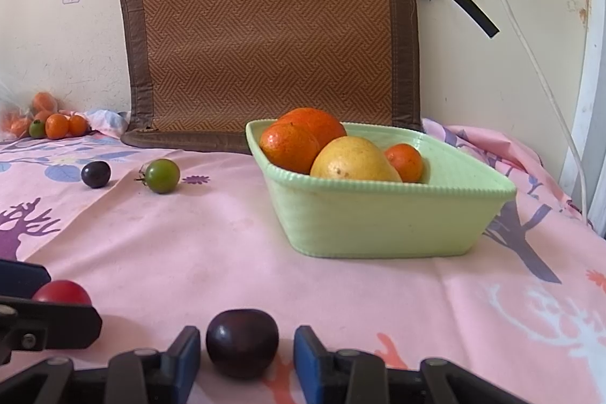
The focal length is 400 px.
If a text caption were centered exactly between the dark plum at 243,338 and the yellow fruit at 350,156, on which side of the caption would the dark plum be: right or left?
Answer:
left
Counting pixel rows from the top of the image, which of the green fruit at 160,176 or the dark plum has the higher row index?
Answer:
the dark plum
From the camera's viewpoint, should the yellow fruit at 350,156 be moved left or right to close the sideways gap to the dark plum?
Answer:
left
If a torch held at the camera lights two identical objects, which ends up lit more strongly, the dark plum or the yellow fruit at 350,156?
Answer:
the dark plum
If you index the photo as a matrix with rows counted from the top, does the dark plum sit in an earlier row than the green fruit at 160,176?
Answer:
no
